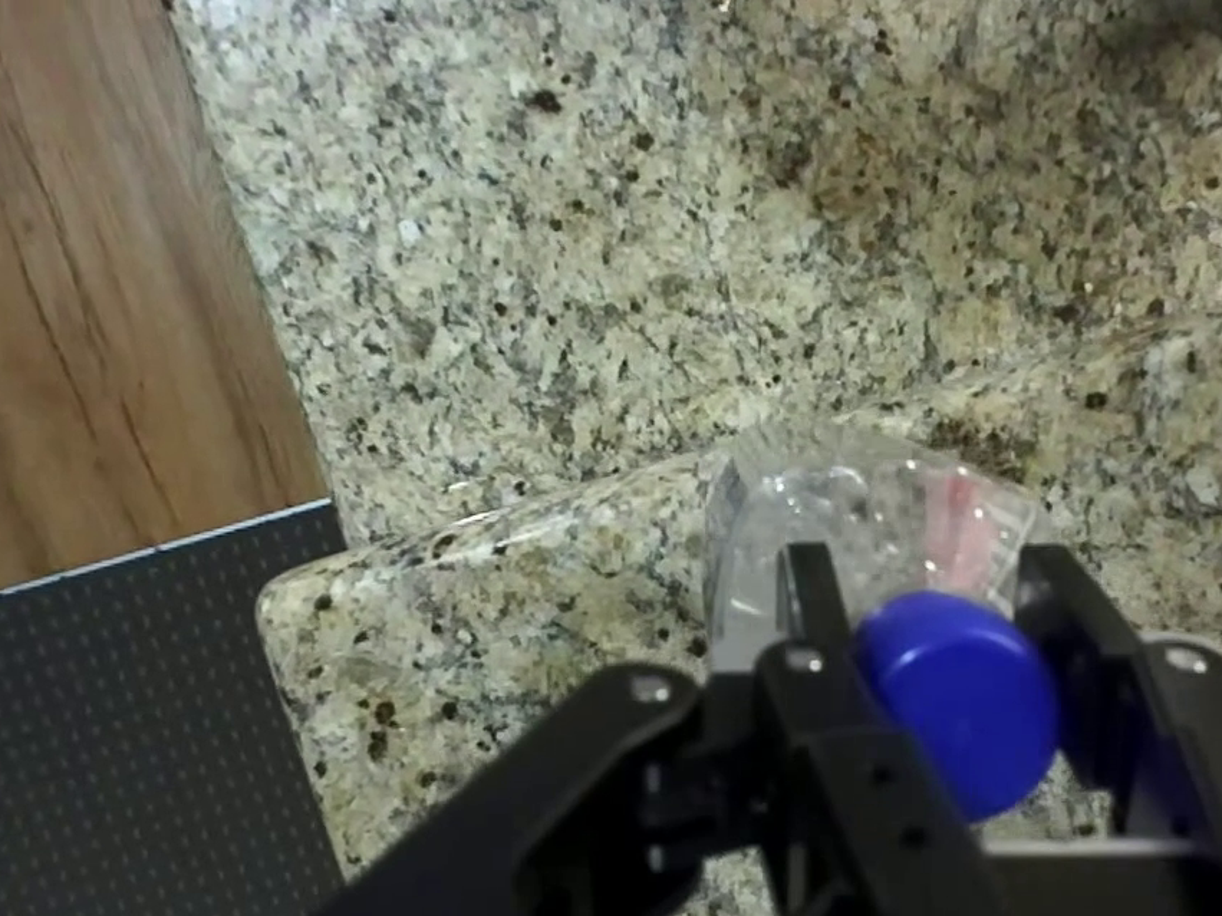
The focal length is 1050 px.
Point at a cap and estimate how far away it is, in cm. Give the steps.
Pixel: (962, 704)
Opposite edges: (897, 596), (1038, 781)
Apparent span = √((1038 − 897)² + (781 − 596)²) = 233 px
Real span ≈ 3.2 cm
Distance from the camera = focal length × real span ÷ apparent span = 1050 × 3.2 ÷ 233 = 14.4 cm
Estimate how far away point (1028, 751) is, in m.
0.147
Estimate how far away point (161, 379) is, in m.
1.232
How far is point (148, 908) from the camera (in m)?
1.315
